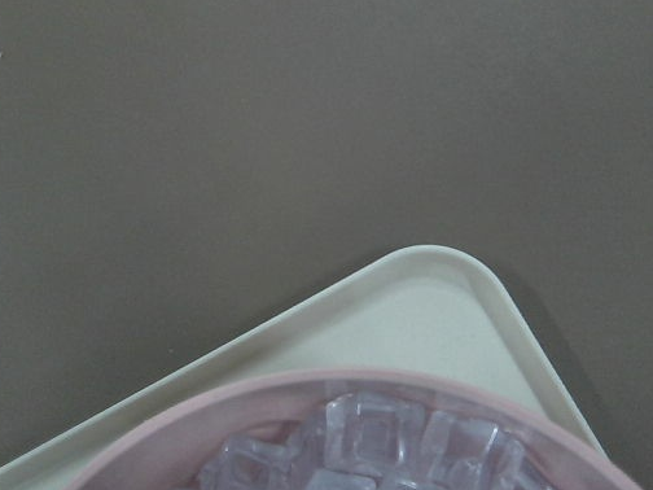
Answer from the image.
Relative to the camera, the point at (490,189) sits at a depth of 26.0 cm.
The picture puts the point at (131,297) at a depth of 26.8 cm.
The z-distance from the camera to the point at (141,46) is 29.3 cm.
Measured from the camera, the point at (397,49) is 27.8 cm away.
The distance from the camera to the point at (62,285) is 27.2 cm.
Measured from the camera, the point at (87,408) is 25.9 cm away.
The depth at the point at (321,184) is 26.9 cm.
